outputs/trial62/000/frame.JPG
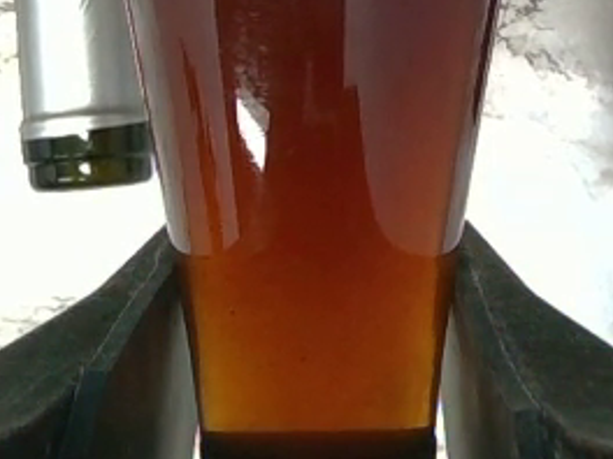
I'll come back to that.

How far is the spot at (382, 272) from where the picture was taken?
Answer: I'd say 11.7 cm.
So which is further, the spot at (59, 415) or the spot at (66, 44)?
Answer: The spot at (66, 44) is the more distant one.
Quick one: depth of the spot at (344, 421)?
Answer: It's 12.5 cm away.
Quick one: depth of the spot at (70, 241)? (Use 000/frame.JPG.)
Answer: Maybe 29.7 cm.
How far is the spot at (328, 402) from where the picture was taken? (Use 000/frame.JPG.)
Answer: 12.3 cm, roughly.
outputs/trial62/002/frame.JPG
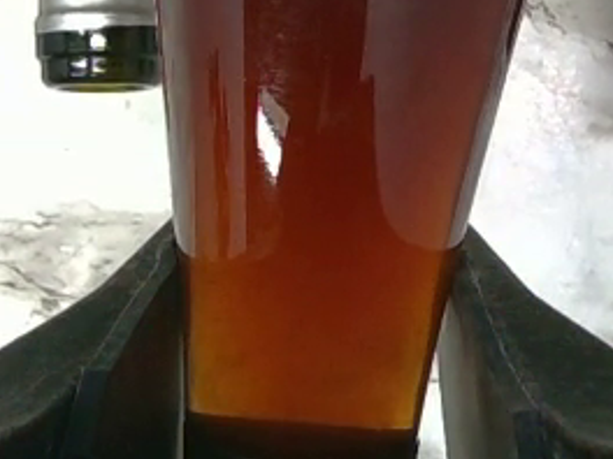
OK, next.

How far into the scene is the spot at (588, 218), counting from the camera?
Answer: 27.5 cm.
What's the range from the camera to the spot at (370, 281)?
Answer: Its depth is about 11.9 cm.
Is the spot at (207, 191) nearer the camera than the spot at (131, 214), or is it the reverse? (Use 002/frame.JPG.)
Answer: The spot at (207, 191) is the nearer one.
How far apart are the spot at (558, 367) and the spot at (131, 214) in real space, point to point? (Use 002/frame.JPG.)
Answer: Looks like 22.4 cm.
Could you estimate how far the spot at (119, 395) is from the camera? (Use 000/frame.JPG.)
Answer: The depth is 8.6 cm.
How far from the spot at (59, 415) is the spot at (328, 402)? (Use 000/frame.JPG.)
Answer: The distance is about 5.3 cm.
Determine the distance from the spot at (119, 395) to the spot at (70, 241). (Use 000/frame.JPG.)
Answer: About 21.9 cm, straight-line.
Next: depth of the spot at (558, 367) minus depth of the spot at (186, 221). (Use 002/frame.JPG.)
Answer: Depth difference is -3.8 cm.
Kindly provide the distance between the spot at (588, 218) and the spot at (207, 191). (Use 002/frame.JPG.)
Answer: Somewhere around 18.6 cm.
